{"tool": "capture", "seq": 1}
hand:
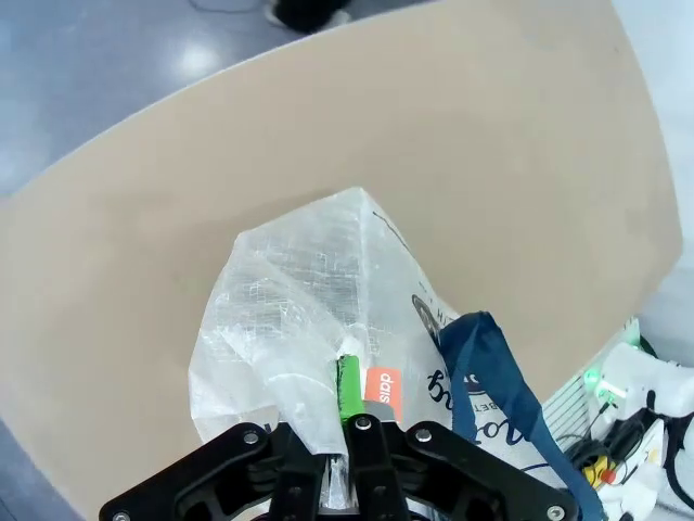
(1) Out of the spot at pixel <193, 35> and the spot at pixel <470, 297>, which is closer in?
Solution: spot at pixel <470, 297>
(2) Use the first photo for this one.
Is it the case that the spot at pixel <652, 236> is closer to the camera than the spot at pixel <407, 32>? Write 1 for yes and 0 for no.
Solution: 0
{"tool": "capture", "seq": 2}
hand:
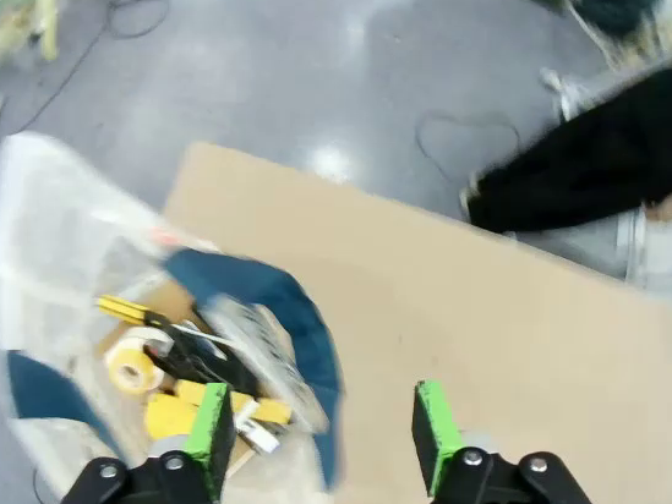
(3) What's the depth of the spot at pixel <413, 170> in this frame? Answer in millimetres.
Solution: 1529
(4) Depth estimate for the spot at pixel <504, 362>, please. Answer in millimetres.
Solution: 581
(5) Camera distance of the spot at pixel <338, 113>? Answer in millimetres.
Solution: 1502
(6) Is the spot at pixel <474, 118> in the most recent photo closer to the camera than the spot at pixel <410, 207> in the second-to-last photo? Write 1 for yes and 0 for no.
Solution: 0
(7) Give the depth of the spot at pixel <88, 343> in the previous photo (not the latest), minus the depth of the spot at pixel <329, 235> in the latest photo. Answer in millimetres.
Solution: -204
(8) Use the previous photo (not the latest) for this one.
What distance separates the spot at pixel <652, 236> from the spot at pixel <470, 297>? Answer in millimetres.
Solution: 438
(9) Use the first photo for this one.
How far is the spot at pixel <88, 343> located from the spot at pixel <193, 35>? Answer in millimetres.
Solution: 1079
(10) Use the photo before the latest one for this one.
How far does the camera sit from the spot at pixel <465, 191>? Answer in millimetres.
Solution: 442
